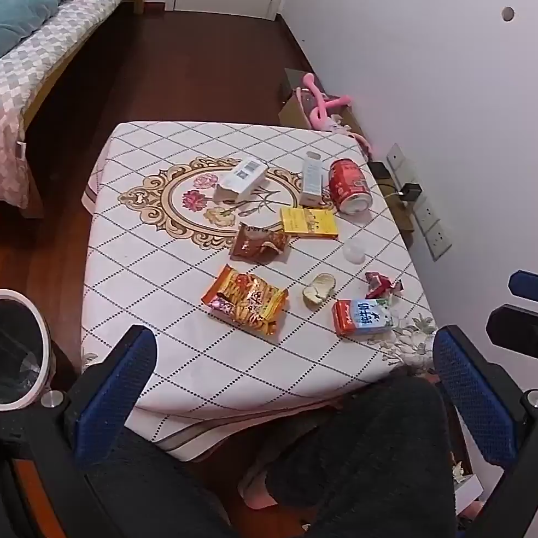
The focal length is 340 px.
The can at pixel [349, 190] has a width of 7.1 centimetres.
